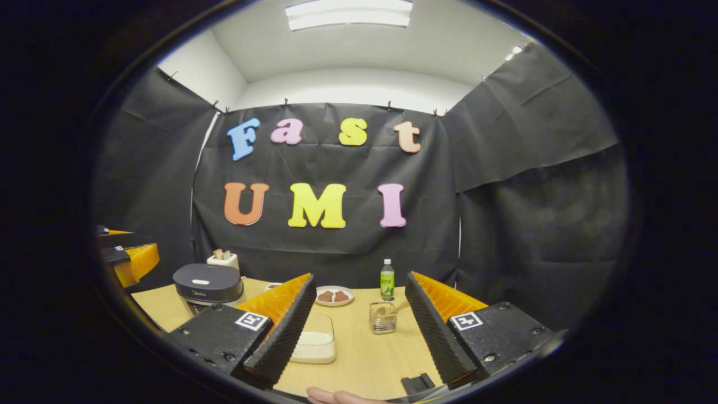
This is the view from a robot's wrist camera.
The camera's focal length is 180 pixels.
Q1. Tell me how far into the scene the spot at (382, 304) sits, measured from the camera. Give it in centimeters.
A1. Roughly 49.3 cm.

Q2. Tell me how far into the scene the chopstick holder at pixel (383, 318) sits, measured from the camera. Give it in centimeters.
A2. Roughly 43.0 cm.

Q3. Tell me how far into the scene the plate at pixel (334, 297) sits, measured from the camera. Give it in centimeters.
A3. Roughly 73.0 cm.

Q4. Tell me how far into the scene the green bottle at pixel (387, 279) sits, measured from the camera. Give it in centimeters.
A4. Roughly 72.7 cm.

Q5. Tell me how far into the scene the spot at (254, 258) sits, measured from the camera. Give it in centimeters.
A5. Roughly 92.9 cm.

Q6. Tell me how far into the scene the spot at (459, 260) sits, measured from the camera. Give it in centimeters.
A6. Roughly 101.9 cm.

